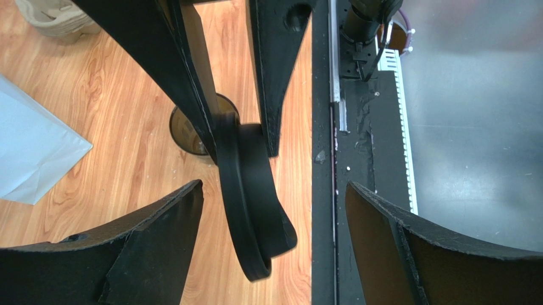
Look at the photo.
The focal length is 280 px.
Operator: camera to the point at <508, 244> distance pls
(in cm) Roughly is fine.
Robot: 43
Operator: camera to the point at <237, 18> distance pls
(in cm) Roughly is fine.
Robot: 52
Operator: camera to the point at <141, 20> distance pls
(in cm) Roughly is fine.
Robot: 7
Operator: camera to the point at <8, 101> distance pls
(in cm) Roughly is fine.
Robot: 28
Operator: camera to the point at <79, 169> distance pls
(in cm) Roughly is fine.
Robot: 41
Operator: camera to the point at <444, 26> distance pls
(in cm) Roughly is fine.
Robot: 56
